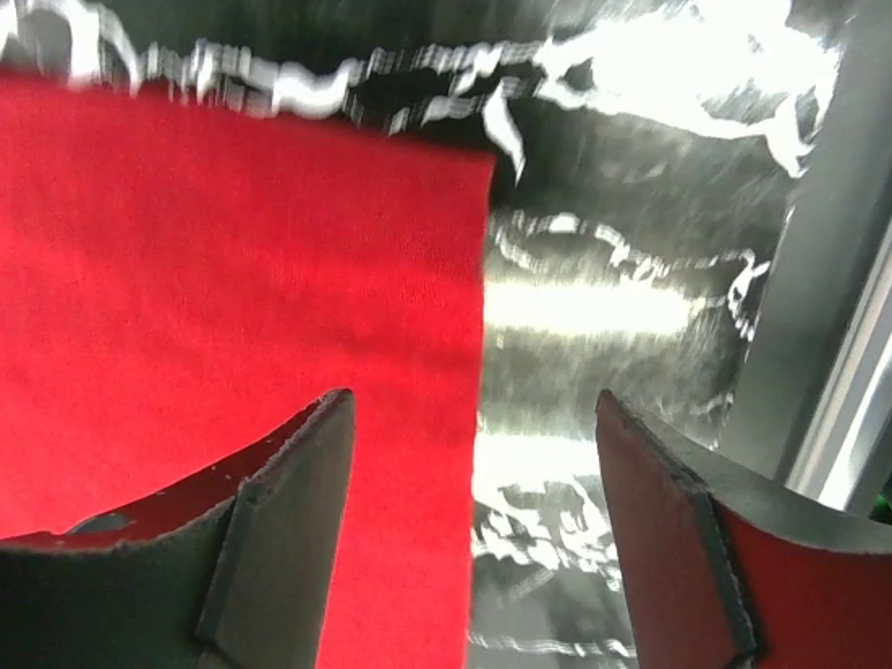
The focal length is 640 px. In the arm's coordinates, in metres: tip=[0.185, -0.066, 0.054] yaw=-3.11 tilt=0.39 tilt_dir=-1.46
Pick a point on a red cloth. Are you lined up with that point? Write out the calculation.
Red cloth: at (201, 287)
Going straight down, the gripper lands at: (480, 319)
Offset right in the picture ≈ -0.081 m
Offset up in the picture ≈ 0.013 m
Picture right, in the arm's axes = (cos(yaw), sin(yaw)) = (cos(-3.11), sin(-3.11)) = (-1.000, -0.032)
Picture up, in the arm's axes = (-sin(yaw), cos(yaw)) = (0.032, -1.000)
Move = offset right * picture right + offset up * picture up = -0.081 * (-1.000, -0.032) + 0.013 * (0.032, -1.000) = (0.081, -0.010) m
Goal = tip + move = (0.185, -0.066) + (0.081, -0.010) = (0.266, -0.076) m
Length of the move = sqrt(0.081^2 + (-0.010)^2) = 0.082 m
Lined up (within 0.02 m)? 0.082 >= 0.02, so no
